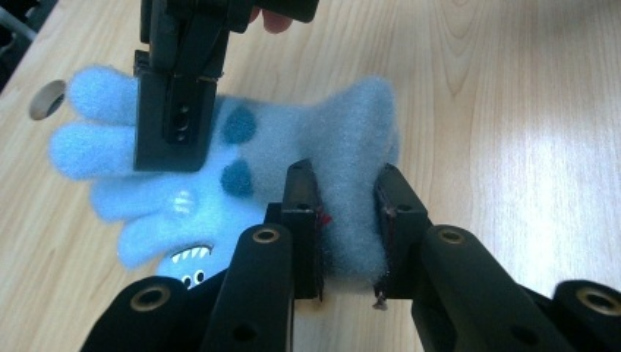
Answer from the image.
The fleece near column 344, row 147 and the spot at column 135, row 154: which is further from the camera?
spot at column 135, row 154

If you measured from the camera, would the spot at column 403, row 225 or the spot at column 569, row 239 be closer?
spot at column 403, row 225

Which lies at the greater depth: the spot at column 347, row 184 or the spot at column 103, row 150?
spot at column 103, row 150

